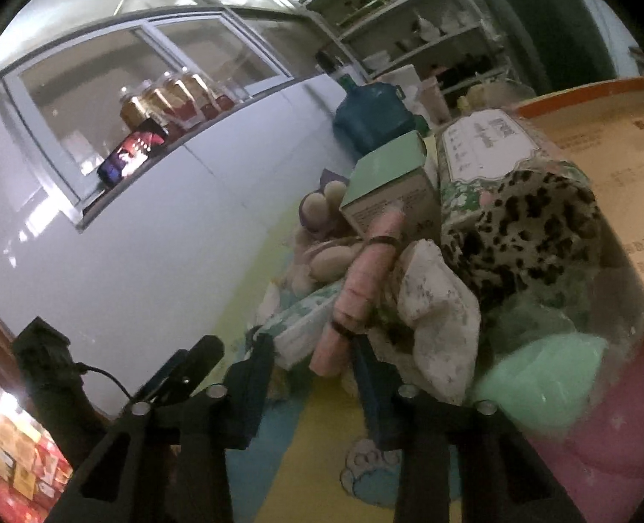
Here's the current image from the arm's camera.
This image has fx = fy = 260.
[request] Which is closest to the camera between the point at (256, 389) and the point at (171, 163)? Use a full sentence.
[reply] The point at (256, 389) and the point at (171, 163) differ in depth, and the closer of them is the point at (256, 389).
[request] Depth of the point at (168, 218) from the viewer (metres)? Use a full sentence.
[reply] The point at (168, 218) appears at a camera distance of 0.378 m.
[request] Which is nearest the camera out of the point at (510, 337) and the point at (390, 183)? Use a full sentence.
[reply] Between the point at (510, 337) and the point at (390, 183), the one closer to the camera is the point at (510, 337).
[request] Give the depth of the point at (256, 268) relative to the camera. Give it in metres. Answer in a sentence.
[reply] The distance between the camera and the point at (256, 268) comes out to 0.438 m.
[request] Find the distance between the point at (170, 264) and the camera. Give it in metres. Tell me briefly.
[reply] The depth of the point at (170, 264) is 0.364 m.
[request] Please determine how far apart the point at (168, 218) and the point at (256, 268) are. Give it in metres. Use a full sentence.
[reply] Measured point to point, the point at (168, 218) and the point at (256, 268) are 0.175 m apart.
